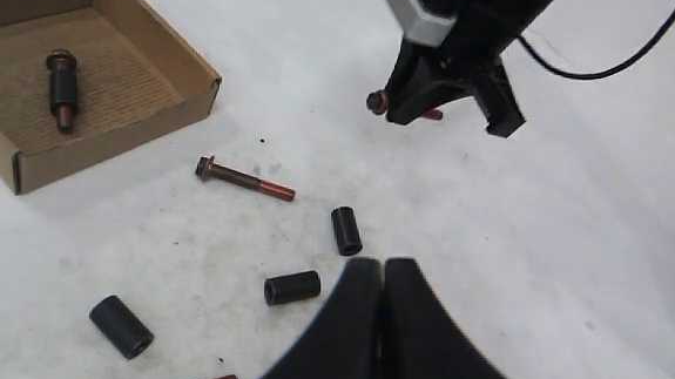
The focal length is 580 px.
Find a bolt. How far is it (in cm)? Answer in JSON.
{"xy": [207, 169], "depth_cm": 41.9}
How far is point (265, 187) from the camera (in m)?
0.434
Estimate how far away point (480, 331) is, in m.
0.429
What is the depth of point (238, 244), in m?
0.401
